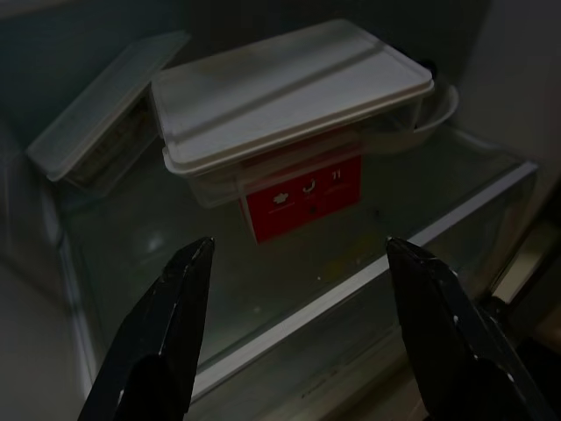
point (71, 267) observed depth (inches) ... 13.6
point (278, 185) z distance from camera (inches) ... 11.2
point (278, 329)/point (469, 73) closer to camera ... point (278, 329)
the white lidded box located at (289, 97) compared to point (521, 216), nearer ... white lidded box located at (289, 97)
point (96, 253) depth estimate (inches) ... 14.9
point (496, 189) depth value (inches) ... 14.1
